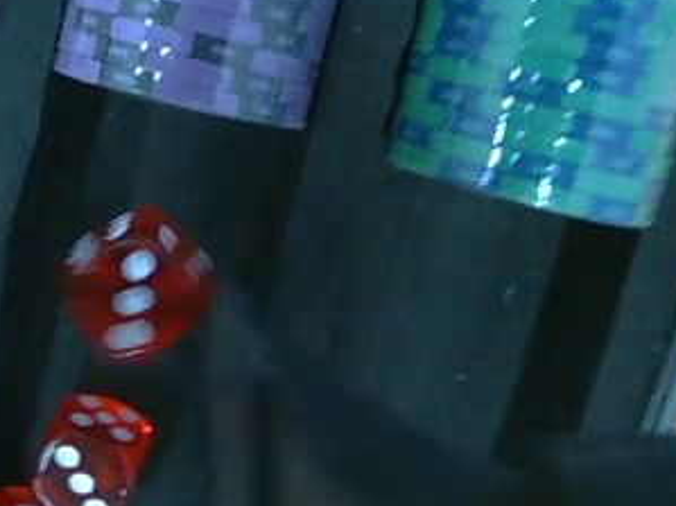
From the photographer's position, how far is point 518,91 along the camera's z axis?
13.9 cm

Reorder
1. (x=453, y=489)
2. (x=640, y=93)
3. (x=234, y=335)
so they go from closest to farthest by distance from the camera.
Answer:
(x=453, y=489), (x=234, y=335), (x=640, y=93)

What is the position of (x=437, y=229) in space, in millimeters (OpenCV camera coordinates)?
(15, -4, 159)

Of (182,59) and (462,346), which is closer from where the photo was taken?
(182,59)

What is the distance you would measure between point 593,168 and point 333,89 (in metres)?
0.04

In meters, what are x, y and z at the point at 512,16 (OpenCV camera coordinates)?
(0.023, -0.032, 0.138)

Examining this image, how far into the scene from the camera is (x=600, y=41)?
0.449ft

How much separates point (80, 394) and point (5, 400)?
0.01 m

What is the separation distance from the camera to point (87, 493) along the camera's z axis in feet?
0.53

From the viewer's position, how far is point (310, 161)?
15.4 centimetres

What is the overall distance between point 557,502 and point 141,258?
11.6 cm

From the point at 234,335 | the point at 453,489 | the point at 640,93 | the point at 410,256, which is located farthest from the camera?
the point at 410,256

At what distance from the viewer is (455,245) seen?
0.16m

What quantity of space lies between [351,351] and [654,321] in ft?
0.15

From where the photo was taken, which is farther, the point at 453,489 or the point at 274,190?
the point at 274,190

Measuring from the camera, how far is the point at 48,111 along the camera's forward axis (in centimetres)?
14.5

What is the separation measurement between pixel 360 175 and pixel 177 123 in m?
0.03

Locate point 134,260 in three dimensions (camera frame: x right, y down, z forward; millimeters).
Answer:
(-31, 1, 146)

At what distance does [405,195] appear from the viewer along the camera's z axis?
6.11 inches

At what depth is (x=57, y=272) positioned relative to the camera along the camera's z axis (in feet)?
0.50

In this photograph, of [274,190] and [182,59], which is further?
[274,190]

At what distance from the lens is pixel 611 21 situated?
13.6 cm

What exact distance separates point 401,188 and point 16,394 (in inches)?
2.86
